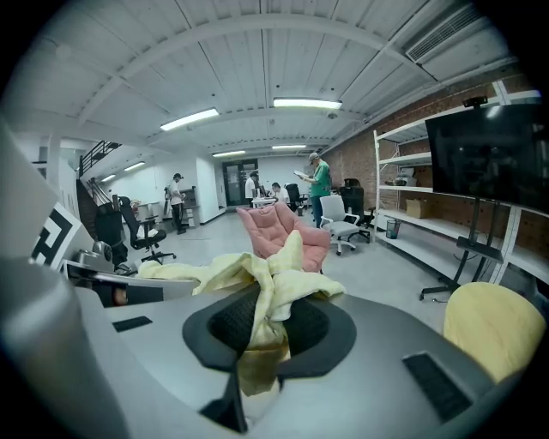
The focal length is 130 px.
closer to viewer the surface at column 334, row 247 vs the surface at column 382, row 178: the surface at column 334, row 247
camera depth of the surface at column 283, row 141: 14.3 ft
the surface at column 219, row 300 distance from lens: 0.2 ft
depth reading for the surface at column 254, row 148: 16.2 ft
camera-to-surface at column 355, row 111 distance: 7.6 ft
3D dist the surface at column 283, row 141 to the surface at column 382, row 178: 11.4 ft
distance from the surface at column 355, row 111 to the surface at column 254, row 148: 12.6 ft
